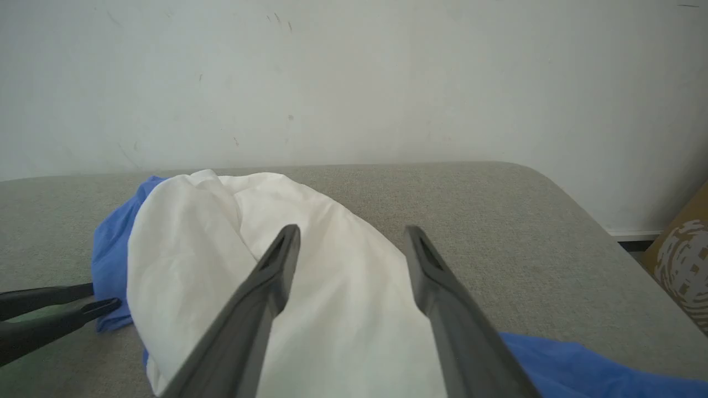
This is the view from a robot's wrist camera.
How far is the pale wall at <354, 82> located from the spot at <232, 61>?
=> About 21.6 cm
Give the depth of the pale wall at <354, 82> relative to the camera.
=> About 48.8 cm
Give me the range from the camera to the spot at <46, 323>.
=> About 18.5 cm
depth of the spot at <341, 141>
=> About 55.8 cm
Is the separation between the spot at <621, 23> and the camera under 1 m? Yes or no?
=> Yes
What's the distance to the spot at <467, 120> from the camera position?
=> About 51.9 cm
